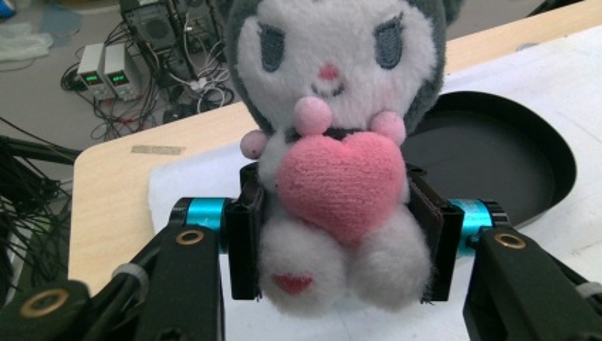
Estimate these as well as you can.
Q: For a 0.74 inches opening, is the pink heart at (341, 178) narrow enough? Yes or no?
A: No
